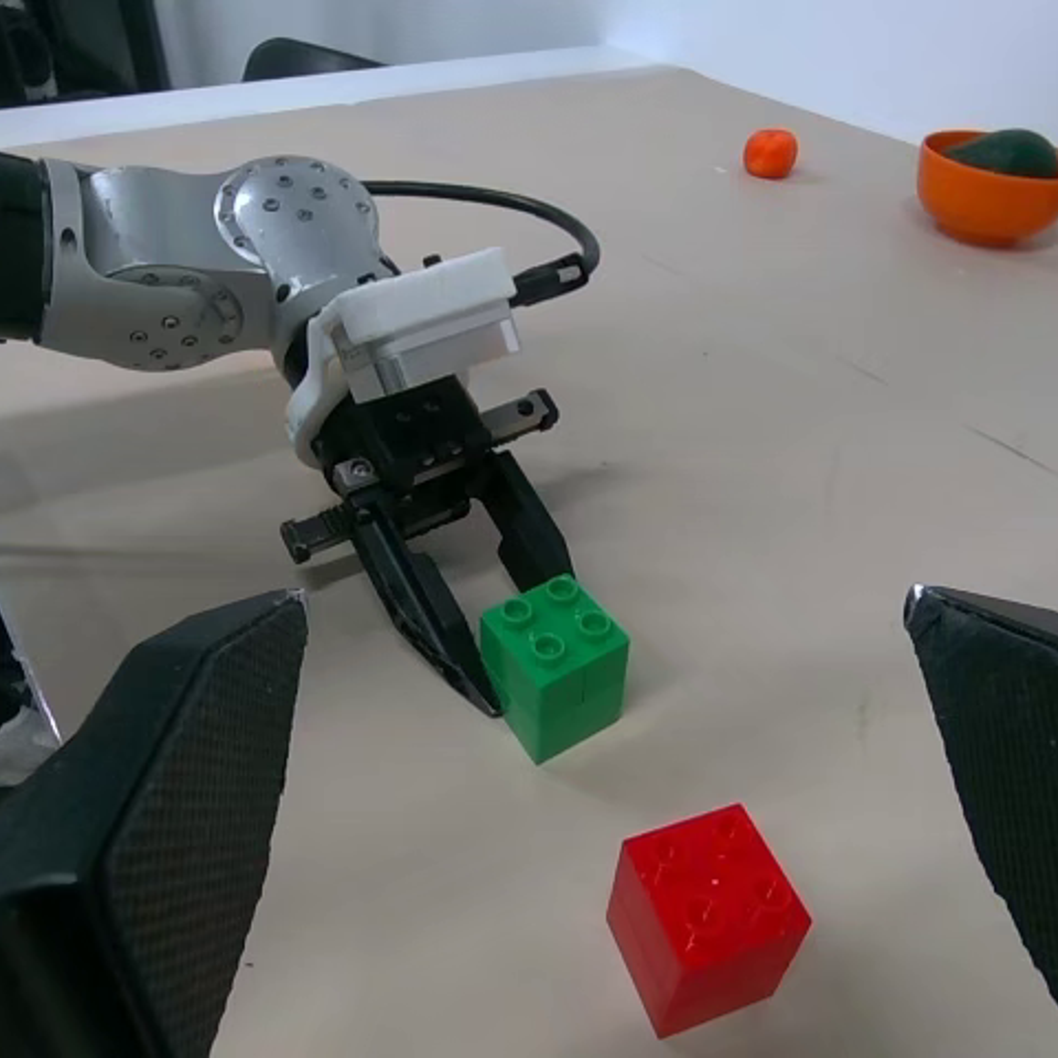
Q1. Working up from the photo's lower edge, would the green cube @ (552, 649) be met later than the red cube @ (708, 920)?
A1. yes

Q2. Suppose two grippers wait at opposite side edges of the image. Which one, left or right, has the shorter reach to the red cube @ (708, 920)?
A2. right

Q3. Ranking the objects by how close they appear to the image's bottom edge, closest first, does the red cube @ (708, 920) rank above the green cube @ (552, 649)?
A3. yes

